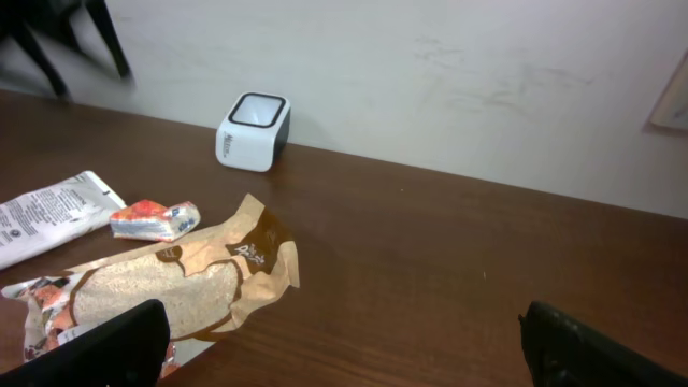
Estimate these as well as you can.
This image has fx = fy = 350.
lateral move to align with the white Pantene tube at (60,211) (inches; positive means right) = -11.2
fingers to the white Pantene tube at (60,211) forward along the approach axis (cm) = 23.5
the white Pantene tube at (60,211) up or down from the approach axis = down
